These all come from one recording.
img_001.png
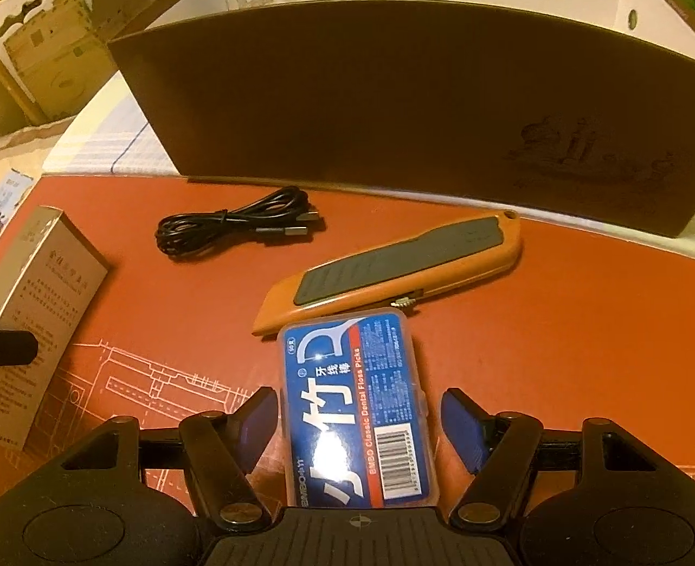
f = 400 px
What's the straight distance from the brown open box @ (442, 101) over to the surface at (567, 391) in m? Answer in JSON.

{"answer_m": 0.145}

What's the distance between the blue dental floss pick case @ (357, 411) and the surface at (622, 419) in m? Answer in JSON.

{"answer_m": 0.127}

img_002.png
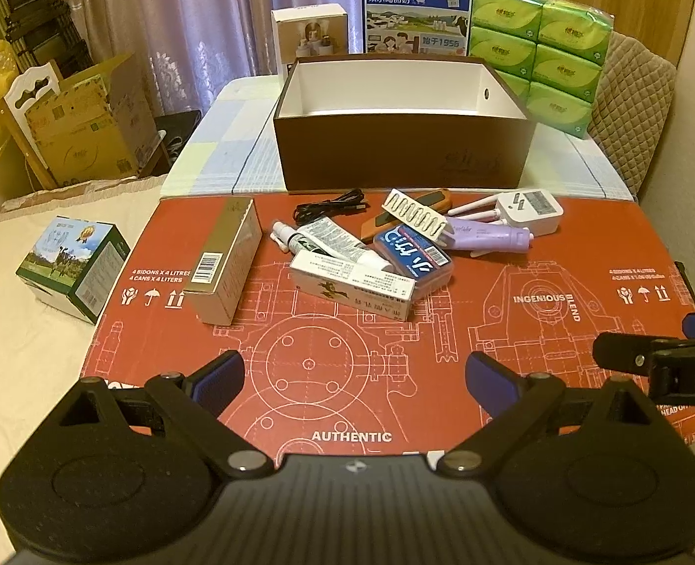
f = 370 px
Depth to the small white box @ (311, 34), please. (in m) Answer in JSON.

{"answer_m": 0.556}

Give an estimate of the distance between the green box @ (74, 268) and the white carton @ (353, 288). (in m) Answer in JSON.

{"answer_m": 0.655}

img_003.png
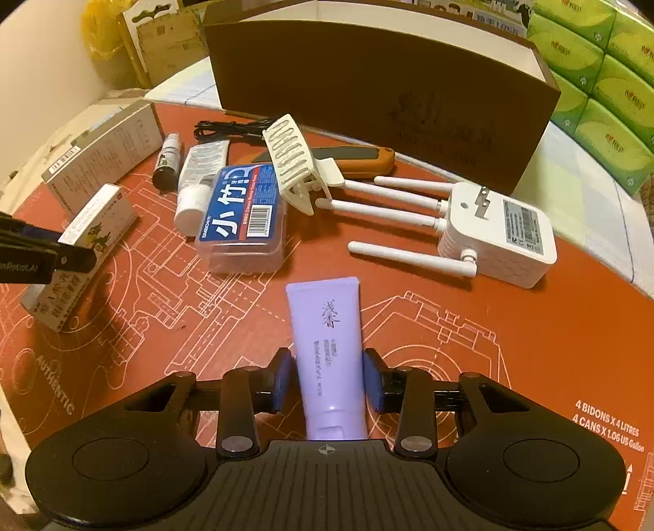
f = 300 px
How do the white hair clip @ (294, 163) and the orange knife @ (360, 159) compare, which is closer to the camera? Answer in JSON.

{"answer": "white hair clip"}

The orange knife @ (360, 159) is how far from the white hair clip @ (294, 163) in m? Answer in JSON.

{"answer_m": 0.075}

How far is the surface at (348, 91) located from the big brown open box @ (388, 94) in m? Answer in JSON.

{"answer_m": 0.038}

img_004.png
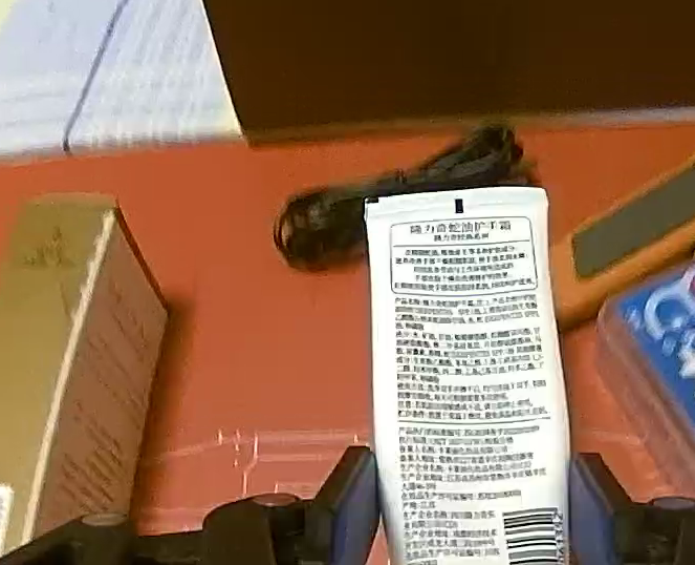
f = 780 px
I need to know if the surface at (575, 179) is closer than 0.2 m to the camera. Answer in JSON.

{"answer": false}

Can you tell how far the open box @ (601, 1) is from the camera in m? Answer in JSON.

{"answer_m": 0.254}

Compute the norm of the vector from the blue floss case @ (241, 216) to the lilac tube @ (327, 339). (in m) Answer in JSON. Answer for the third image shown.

{"answer_m": 0.098}

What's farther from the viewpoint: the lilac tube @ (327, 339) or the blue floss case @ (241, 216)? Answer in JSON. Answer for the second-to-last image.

{"answer": "blue floss case"}

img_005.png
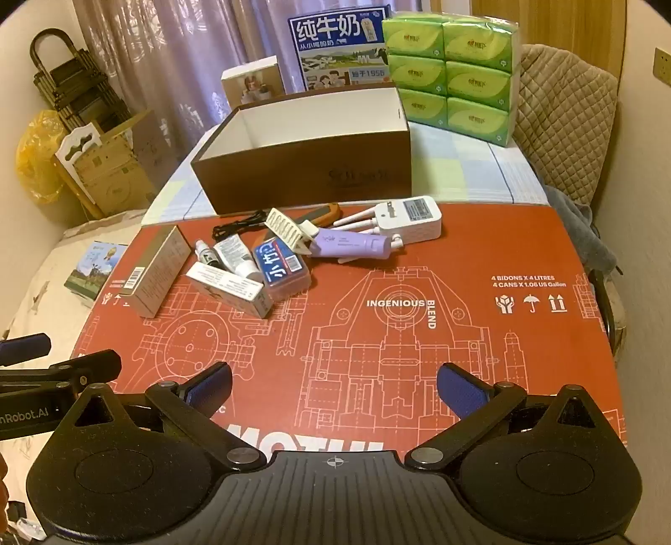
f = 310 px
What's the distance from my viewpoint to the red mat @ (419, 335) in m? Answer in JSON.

{"answer_m": 0.330}

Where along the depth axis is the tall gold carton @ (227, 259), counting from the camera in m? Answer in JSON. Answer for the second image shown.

{"answer_m": 0.357}

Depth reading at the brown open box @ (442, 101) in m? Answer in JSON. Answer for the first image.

{"answer_m": 0.169}

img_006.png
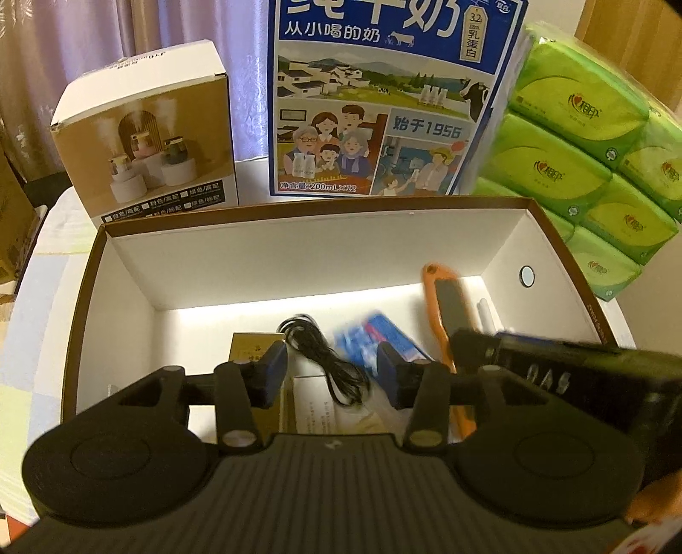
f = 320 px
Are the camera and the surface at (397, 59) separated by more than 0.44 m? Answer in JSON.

{"answer": false}

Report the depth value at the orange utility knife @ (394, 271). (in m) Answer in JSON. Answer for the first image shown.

{"answer_m": 0.190}

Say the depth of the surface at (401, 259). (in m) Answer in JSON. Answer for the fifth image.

{"answer_m": 0.398}

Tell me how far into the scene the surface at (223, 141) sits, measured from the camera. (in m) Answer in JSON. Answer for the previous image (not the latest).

{"answer_m": 0.530}

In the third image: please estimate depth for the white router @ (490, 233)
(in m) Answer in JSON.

{"answer_m": 0.179}

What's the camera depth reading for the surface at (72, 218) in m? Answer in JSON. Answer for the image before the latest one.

{"answer_m": 1.235}

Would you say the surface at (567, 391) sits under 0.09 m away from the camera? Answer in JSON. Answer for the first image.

{"answer": false}

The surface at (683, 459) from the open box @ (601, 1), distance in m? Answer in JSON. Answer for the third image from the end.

{"answer_m": 0.159}

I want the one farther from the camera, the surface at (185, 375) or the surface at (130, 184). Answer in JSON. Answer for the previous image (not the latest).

{"answer": "surface at (130, 184)"}

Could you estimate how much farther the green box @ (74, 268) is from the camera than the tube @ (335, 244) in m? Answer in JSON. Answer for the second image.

{"answer_m": 0.205}

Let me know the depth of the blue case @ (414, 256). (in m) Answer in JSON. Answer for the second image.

{"answer_m": 0.383}

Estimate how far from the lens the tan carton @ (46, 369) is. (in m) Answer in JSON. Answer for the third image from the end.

{"answer_m": 0.202}

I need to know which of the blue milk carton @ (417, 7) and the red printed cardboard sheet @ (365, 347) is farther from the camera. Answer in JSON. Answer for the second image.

{"answer": "blue milk carton"}

